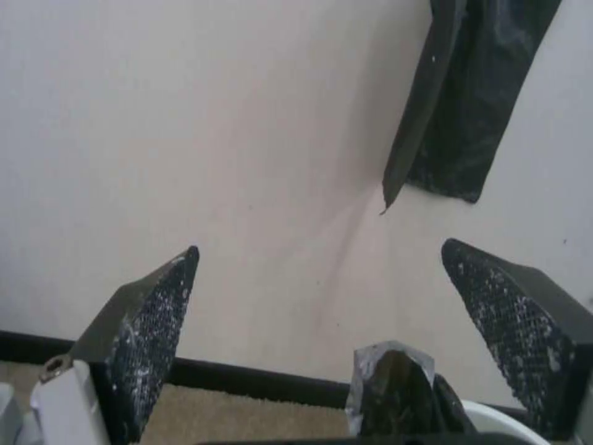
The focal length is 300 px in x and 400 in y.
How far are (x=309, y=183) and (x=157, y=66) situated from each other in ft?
0.804

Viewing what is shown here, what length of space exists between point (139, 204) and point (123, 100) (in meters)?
0.123

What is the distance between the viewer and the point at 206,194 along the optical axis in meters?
0.474

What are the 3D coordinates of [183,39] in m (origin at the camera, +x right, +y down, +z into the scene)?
(-0.148, -0.180, 0.385)

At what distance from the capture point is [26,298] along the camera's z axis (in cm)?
54.8

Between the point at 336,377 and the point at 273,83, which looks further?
the point at 336,377

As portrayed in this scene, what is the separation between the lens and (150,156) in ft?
1.466

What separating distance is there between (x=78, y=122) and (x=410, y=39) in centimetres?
47.1

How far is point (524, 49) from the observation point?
411 millimetres

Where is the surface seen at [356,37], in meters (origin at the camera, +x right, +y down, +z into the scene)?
(0.078, -0.186, 0.393)

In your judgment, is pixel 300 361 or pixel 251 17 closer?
pixel 251 17

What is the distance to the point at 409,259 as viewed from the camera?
53.3 centimetres

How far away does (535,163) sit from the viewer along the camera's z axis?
46.7cm

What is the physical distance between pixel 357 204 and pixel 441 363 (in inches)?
13.85

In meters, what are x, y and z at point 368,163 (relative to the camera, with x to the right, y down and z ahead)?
(0.110, -0.072, 0.463)

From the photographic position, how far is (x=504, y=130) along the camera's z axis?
1.474 feet

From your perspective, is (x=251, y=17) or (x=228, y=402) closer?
(x=251, y=17)

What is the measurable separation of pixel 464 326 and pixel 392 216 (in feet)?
0.847

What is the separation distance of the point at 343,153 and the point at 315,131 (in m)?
0.051

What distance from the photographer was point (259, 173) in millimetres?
463

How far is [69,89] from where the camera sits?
1.327 feet
